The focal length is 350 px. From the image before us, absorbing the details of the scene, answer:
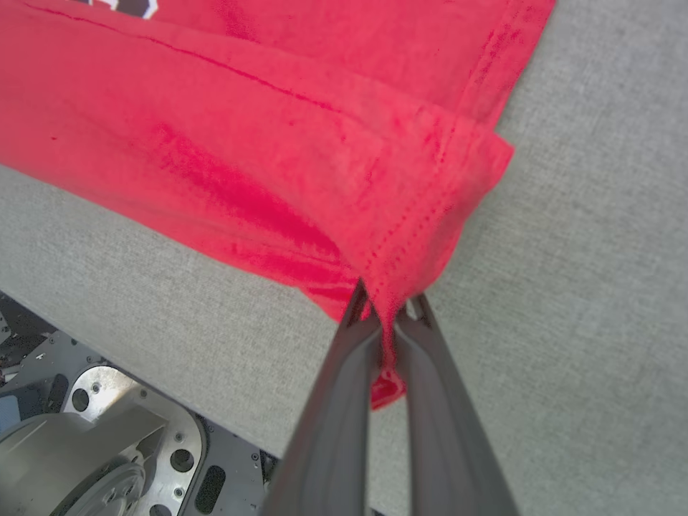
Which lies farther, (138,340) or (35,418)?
(35,418)

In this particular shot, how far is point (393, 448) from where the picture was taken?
6.04 inches

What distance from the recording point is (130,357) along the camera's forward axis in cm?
19.6

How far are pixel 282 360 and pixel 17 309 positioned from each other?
43.6cm

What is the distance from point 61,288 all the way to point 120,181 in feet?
0.258

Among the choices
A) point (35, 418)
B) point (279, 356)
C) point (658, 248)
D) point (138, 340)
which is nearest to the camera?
point (658, 248)

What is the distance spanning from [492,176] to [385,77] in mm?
60

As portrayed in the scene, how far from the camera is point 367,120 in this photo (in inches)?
5.28

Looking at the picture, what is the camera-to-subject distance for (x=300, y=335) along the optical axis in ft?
0.526

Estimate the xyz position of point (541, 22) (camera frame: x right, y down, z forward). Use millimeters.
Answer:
(76, -92, 126)

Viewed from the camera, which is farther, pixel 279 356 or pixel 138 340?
pixel 138 340

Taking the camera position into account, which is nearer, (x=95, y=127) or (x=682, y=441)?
(x=682, y=441)

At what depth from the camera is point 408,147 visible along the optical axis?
12.8 centimetres

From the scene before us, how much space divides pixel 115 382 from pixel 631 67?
0.529 metres

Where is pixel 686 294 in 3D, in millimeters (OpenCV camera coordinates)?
(134, 15, 121)

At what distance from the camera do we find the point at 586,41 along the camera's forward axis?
0.124 metres

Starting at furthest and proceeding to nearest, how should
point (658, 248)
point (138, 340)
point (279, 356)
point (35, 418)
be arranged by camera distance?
point (35, 418) → point (138, 340) → point (279, 356) → point (658, 248)

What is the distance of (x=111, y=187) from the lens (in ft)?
0.555

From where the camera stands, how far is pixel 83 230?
0.612 ft

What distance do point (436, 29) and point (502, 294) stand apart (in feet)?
0.364

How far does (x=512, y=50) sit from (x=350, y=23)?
67mm

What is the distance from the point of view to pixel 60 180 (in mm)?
180

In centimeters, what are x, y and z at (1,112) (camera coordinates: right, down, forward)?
(-17.2, -7.3, 18.6)
